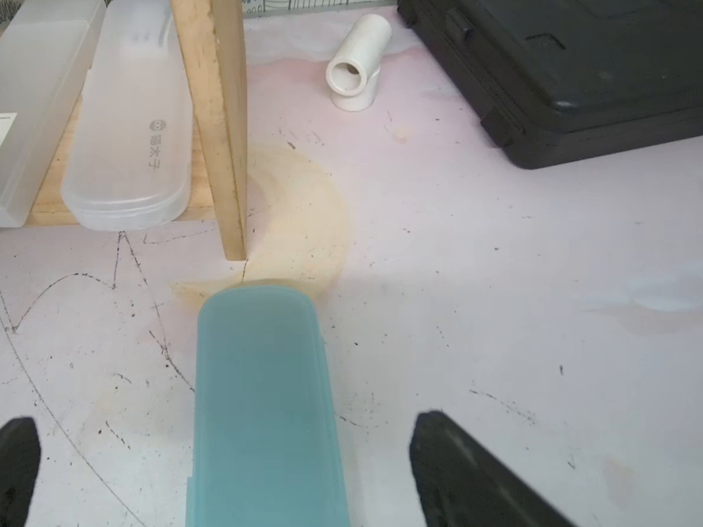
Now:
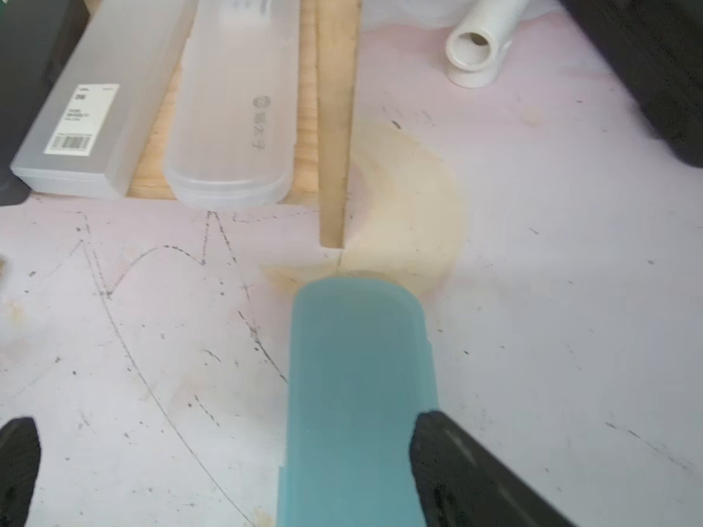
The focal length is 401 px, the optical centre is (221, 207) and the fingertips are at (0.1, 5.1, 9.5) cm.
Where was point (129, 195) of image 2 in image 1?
[29, 222]
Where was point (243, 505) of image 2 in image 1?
[155, 526]
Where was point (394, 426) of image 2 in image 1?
[298, 421]
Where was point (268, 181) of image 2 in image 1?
[164, 197]
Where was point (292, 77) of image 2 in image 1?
[187, 102]
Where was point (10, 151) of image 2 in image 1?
out of view
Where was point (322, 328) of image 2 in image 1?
[226, 336]
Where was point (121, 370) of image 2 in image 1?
[26, 406]
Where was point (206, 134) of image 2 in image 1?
[104, 157]
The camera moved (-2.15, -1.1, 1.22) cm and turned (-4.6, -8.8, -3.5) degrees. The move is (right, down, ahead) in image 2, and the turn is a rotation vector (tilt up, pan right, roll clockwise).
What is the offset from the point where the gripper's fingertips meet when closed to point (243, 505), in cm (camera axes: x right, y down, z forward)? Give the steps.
Same point in image 1: (155, 526)
Lens distortion: small
With the camera's turn undone = (155, 526) rotated by (4.6, 8.8, 3.5) degrees = (202, 470)
Disparity in x = 202 - 243 = -41 px
Pixels from centre = 202 - 221 = -19 px
Depth = (focal length * move right - pixels from centre * move ahead) / disparity = (401 * (-2.15) - (-19) * 1.22) / (-41) = (-862.15 - (-23.18)) / (-41) = -838.97 / (-41) = 20.5 cm
Right of the camera: about 1.2 cm
Down from the camera: about 14.3 cm
From the fingertips = (right, down, depth) - fingertips = (1.2, 14.3, 20.5) - (0.1, 5.1, 9.5) = (1.1, 9.2, 11.0) cm
Would the fingertips close on that exact spot? no
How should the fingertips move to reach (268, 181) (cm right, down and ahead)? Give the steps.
Same point in image 1: (164, 197)
Lens distortion: small
With the camera's turn undone = (164, 197) rotated by (4.6, 8.8, 3.5) degrees = (228, 163)
Disparity in x = 228 - 268 = -40 px
Pixels from centre = 228 - 221 = 7 px
Depth = (focal length * move right - pixels from centre * move ahead) / disparity = (401 * (-2.15) - 7 * 1.22) / (-40) = (-862.15 - 8.54) / (-40) = -870.69 / (-40) = 21.8 cm
Right of the camera = (x - centre x) * depth / focal length = (268 - 221) * 21.8 / 401 = 2.6 cm
Down from the camera = (y - centre y) * depth / focal length = (181 - 207) * 21.8 / 401 = -1.4 cm
From the fingertips = (right, down, depth) - fingertips = (2.6, -1.4, 21.8) - (0.1, 5.1, 9.5) = (2.5, -6.5, 12.3) cm
Would the fingertips close on that exact spot? no
